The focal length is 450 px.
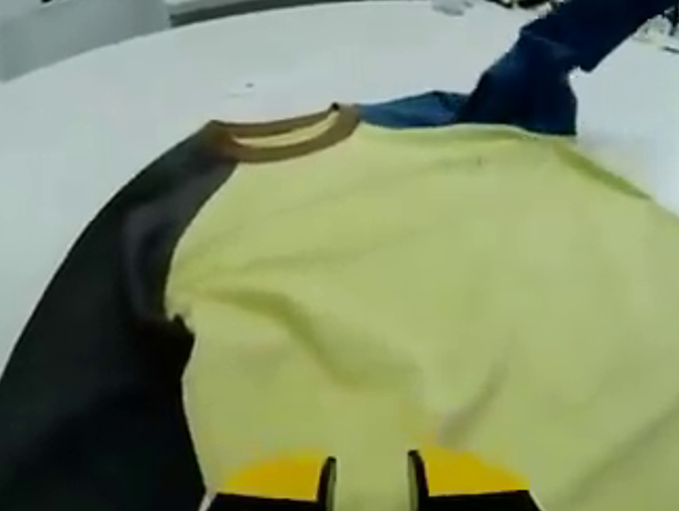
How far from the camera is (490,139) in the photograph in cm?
34.6

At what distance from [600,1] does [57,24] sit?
3.575 ft

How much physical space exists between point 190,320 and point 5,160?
37.3 centimetres

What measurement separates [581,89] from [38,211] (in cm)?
63.1

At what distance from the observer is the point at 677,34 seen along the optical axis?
62.96 inches

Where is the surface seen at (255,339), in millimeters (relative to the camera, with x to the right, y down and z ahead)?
(-38, 38, 197)

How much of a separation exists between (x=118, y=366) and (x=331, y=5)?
1.095 meters

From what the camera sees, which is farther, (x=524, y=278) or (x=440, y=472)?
(x=524, y=278)

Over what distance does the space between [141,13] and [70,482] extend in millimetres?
1131

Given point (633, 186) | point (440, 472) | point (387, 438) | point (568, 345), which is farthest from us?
point (633, 186)

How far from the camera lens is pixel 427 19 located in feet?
2.813

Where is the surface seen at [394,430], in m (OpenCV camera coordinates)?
(0.020, 0.065, 0.157)

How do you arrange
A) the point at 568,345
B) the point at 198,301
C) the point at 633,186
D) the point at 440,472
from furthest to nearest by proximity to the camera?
the point at 633,186, the point at 198,301, the point at 568,345, the point at 440,472

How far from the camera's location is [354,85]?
0.476 metres

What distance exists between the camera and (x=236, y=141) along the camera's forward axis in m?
0.335

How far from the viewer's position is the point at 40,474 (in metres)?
0.140

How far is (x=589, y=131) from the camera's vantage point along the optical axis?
39.4 cm

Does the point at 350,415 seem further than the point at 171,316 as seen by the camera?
No

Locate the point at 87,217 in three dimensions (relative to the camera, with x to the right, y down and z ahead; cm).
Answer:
(-18.4, -2.7, 28.6)

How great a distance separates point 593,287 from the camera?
216mm

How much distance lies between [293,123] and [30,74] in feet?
2.573

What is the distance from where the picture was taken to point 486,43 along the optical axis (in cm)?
69.6

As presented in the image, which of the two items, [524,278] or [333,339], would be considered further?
[524,278]
